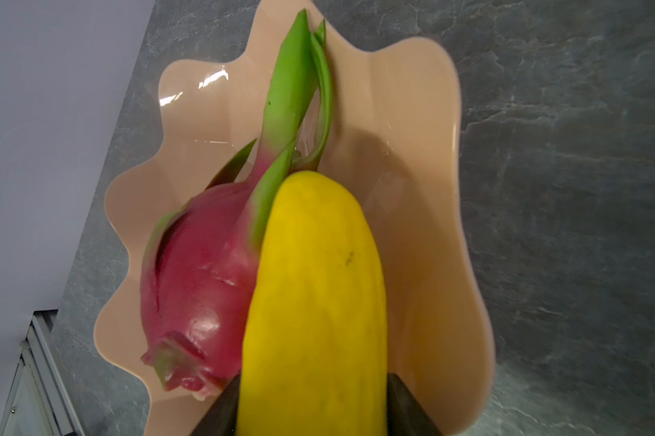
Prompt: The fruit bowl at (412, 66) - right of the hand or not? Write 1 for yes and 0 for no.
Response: 1

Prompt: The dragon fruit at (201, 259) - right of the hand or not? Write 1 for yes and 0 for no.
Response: 0

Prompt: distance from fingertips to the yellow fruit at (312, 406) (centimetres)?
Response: 2.2 cm

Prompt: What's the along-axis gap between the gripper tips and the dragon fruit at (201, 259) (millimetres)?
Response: 44 mm

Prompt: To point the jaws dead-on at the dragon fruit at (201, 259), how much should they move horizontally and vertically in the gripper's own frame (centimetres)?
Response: left: 4.9 cm / up: 2.3 cm

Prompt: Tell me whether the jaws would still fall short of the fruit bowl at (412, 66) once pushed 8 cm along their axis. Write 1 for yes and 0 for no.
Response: 0

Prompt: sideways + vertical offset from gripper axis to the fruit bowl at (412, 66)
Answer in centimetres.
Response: right: 3.8 cm / up: 9.4 cm

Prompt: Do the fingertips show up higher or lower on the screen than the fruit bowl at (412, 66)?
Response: lower

